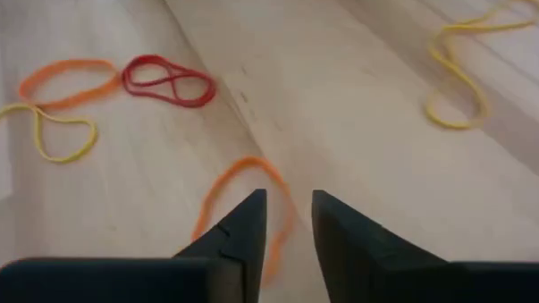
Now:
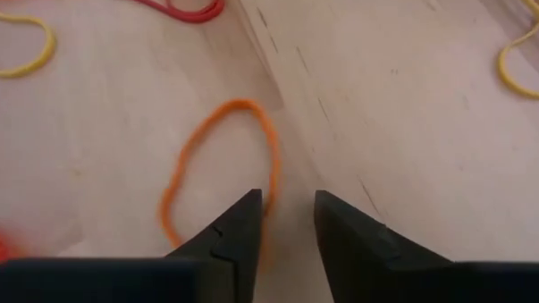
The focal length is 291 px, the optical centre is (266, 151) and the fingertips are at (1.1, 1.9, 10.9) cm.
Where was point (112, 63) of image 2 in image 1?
[137, 144]
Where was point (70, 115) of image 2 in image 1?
[107, 185]
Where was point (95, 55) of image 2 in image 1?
[125, 139]
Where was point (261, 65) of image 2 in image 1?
[247, 134]
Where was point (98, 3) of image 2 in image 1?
[127, 102]
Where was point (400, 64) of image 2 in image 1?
[352, 119]
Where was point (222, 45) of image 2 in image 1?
[216, 122]
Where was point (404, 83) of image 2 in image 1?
[357, 132]
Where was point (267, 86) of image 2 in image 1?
[254, 149]
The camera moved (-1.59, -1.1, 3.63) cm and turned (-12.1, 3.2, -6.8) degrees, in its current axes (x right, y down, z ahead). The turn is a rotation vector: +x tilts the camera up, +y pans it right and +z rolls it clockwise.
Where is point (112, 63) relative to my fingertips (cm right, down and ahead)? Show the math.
In image 1: (137, 144)
Lens distortion: small
Without the rotation = (137, 144) rotated by (12.1, -3.2, 6.8) degrees = (118, 63)
Disparity in x = 118 - 112 = 6 px, too small to triangulate
Depth by eye ≈ 13.1 cm
Right of the camera = (x - centre x) * depth / focal length = (112 - 266) * 13.1 / 291 = -6.9 cm
Down from the camera = (y - centre y) * depth / focal length = (63 - 151) * 13.1 / 291 = -4.0 cm
From the fingertips = (right, down, depth) - fingertips = (-6.9, -4.0, 13.1) - (1.1, 1.9, 10.9) = (-8.0, -5.9, 2.2) cm
If I closed now, would that point be between the fingertips? no
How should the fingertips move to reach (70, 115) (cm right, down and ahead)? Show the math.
In image 1: (107, 185)
Lens distortion: small
Without the rotation = (107, 185) rotated by (12.1, -3.2, 6.8) degrees = (85, 103)
Disparity in x = 85 - 70 = 15 px
Pixels from centre = 85 - 266 = -181 px
Depth = (focal length * move right - pixels from centre * move ahead) / disparity = (291 * (-1.59) - (-181) * 3.63) / 15 = (-462.69 - (-657.03)) / 15 = 194.34 / 15 = 13.0 cm
Right of the camera = (x - centre x) * depth / focal length = (70 - 266) * 13.0 / 291 = -8.8 cm
Down from the camera = (y - centre y) * depth / focal length = (115 - 151) * 13.0 / 291 = -1.6 cm
From the fingertips = (right, down, depth) - fingertips = (-8.8, -1.6, 13.0) - (1.1, 1.9, 10.9) = (-9.9, -3.5, 2.1) cm
If I closed now, would that point be between the fingertips? no
